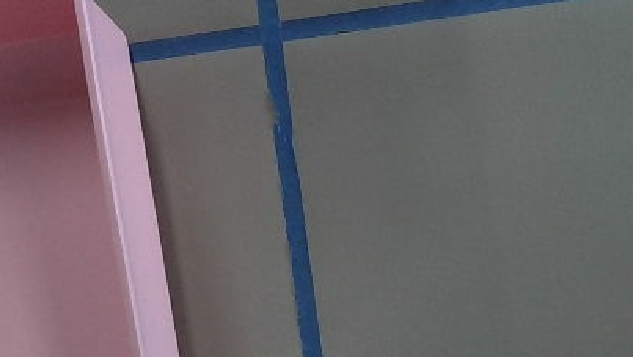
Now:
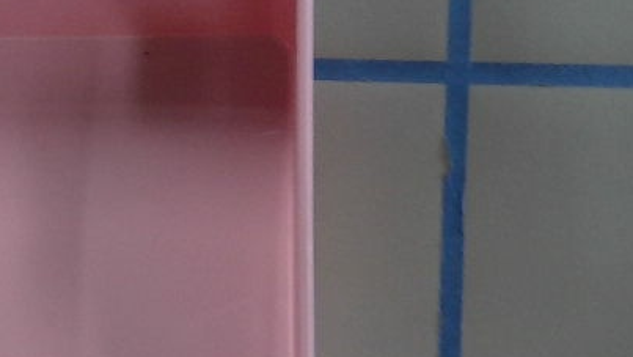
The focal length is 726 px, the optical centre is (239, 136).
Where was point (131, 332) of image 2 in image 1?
[25, 310]
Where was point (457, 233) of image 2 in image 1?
[293, 174]
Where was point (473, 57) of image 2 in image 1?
[281, 17]
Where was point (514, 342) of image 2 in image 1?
[357, 259]
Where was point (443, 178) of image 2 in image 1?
[273, 128]
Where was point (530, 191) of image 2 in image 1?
[349, 126]
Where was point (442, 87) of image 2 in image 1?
[259, 48]
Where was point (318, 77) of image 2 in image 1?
[151, 58]
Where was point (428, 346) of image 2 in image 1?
[284, 277]
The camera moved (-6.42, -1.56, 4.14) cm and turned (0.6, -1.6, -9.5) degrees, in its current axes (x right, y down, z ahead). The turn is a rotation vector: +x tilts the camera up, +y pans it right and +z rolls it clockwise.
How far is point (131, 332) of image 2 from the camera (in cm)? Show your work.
In image 1: (25, 310)
Lens distortion: small
Corrected for the turn = (25, 310) rotated by (-0.6, 1.6, 9.5) degrees = (20, 281)
Shift in x = 20 - 131 = -111 px
Pixels from centre = 20 - 239 = -219 px
Depth = (focal length * move right - pixels from centre * move ahead) / shift = (726 * (-6.42) - (-219) * 4.14) / (-111) = (-4660.92 - (-906.66)) / (-111) = -3754.26 / (-111) = 33.8 cm
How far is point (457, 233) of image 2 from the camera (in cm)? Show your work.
In image 1: (293, 174)
Lens distortion: small
Corrected for the turn = (293, 174) rotated by (-0.6, 1.6, 9.5) degrees = (306, 192)
Shift in x = 306 - 457 = -151 px
Pixels from centre = 306 - 239 = 67 px
Depth = (focal length * move right - pixels from centre * move ahead) / shift = (726 * (-6.42) - 67 * 4.14) / (-151) = (-4660.92 - 277.38) / (-151) = -4938.3 / (-151) = 32.7 cm
